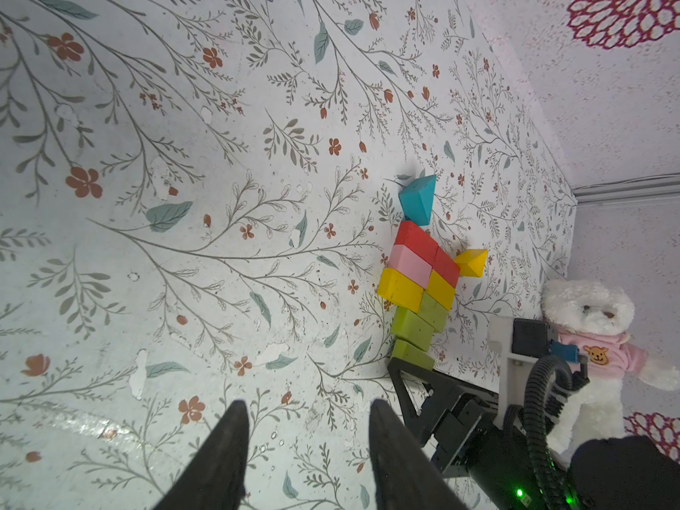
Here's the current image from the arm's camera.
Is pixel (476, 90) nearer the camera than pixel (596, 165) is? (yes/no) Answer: yes
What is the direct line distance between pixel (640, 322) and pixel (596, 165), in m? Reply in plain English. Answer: Roughly 0.336 m in a straight line.
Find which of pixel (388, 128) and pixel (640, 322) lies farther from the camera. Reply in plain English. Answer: Pixel (640, 322), it's more distant.
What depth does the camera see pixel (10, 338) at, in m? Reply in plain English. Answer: Somewhere near 0.142 m.
